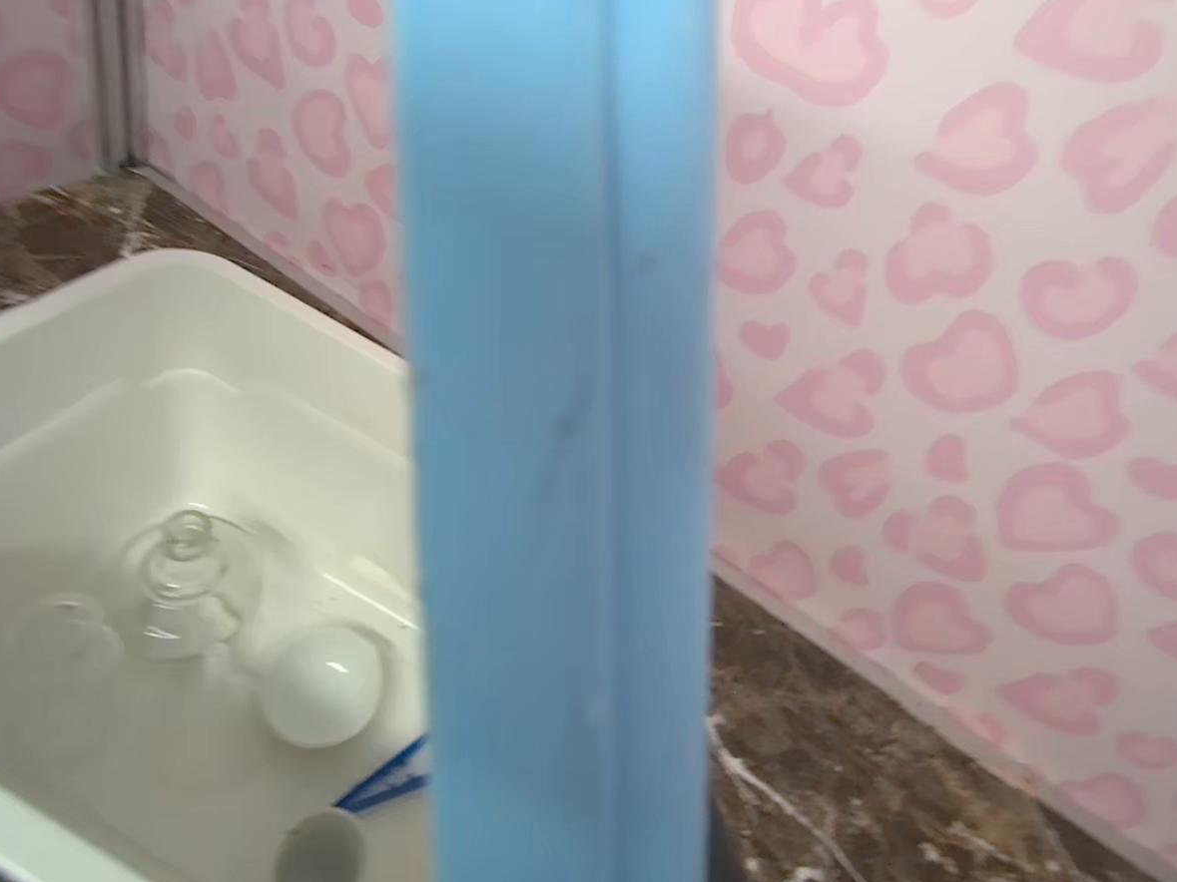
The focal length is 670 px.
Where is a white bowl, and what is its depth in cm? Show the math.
Position in the image: (320, 684)
Edge pixels: (275, 656), (370, 719)
Apparent span = sqrt((370 - 275)^2 + (719 - 656)^2) = 114 px
Physical span: about 6.7 cm
Depth = focal length * physical span / apparent span = 670 * 6.7 / 114 = 39.4 cm
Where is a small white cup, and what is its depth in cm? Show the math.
Position in the image: (320, 855)
Edge pixels: (277, 859), (361, 876)
Apparent span = sqrt((361 - 277)^2 + (876 - 859)^2) = 86 px
Physical span: about 4.2 cm
Depth = focal length * physical span / apparent span = 670 * 4.2 / 86 = 32.7 cm
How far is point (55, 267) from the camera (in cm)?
55.8
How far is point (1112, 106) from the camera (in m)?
0.38
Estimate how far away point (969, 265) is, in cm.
43.7
